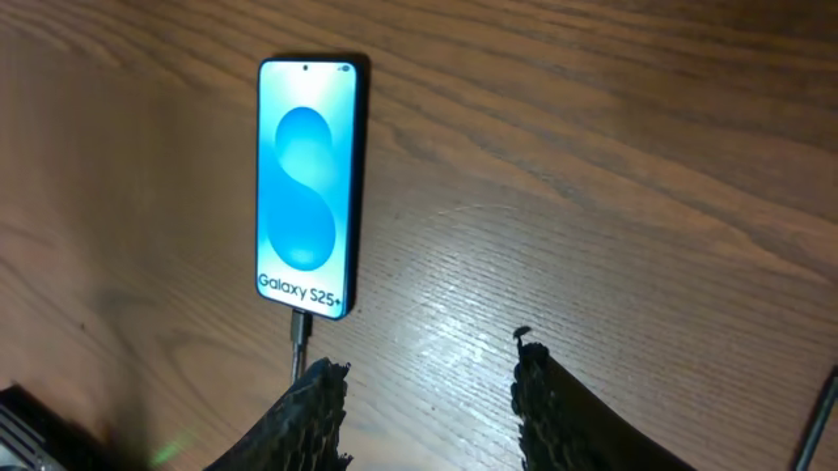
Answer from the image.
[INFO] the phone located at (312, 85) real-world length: 158 mm
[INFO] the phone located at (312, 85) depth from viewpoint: 247 mm
